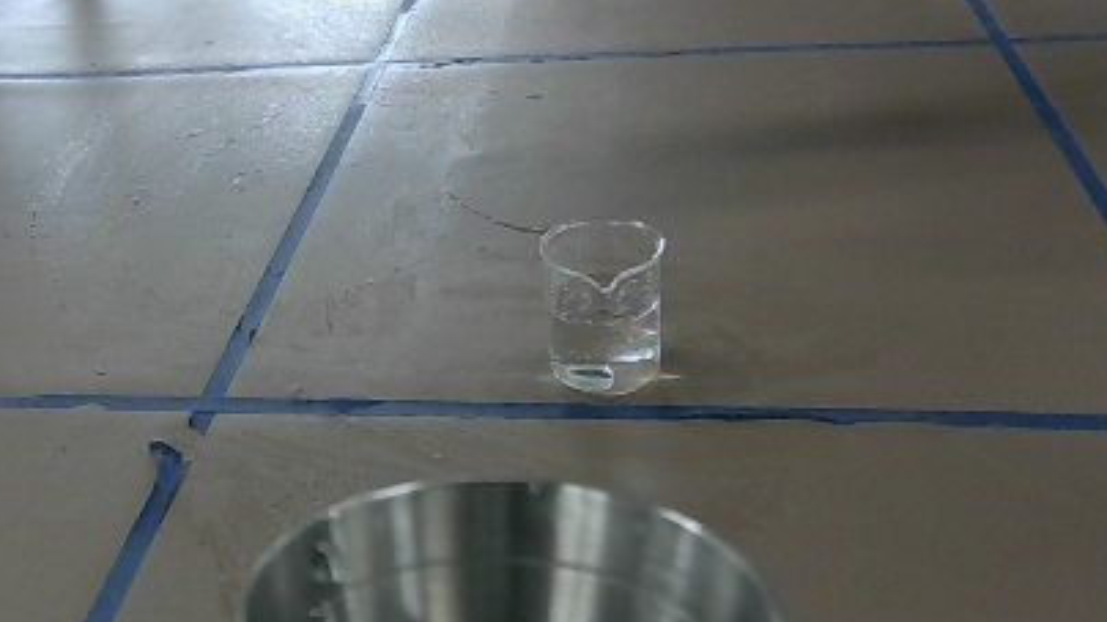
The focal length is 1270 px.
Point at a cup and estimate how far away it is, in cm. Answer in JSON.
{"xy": [587, 354], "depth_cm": 51.9}
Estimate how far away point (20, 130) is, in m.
0.837
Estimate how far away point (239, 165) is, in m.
0.754
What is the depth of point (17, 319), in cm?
62.5
